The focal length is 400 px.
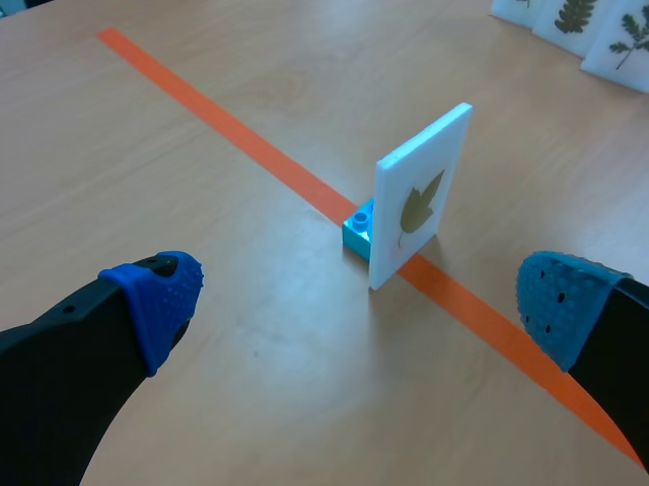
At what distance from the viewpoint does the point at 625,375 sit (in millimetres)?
79

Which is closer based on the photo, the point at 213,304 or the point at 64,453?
the point at 64,453

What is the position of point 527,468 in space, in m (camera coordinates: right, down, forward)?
(0.089, 0.098, 0.176)

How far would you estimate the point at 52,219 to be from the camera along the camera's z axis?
0.248m

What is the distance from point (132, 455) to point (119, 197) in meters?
0.155

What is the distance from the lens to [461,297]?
219mm

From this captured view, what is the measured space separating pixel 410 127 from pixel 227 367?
20.2cm

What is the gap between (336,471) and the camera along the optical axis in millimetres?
176

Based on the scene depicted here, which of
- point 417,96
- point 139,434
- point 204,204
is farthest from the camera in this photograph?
point 417,96

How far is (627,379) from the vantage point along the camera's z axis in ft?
0.260

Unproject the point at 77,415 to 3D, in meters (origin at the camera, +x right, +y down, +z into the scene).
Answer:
(-0.045, 0.030, 0.071)

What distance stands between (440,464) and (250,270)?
137mm

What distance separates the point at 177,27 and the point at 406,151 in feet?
0.982

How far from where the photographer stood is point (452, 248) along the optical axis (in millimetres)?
235

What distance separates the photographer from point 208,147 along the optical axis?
0.278 metres

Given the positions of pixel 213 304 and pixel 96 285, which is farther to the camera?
pixel 213 304

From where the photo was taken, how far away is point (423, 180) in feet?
0.601
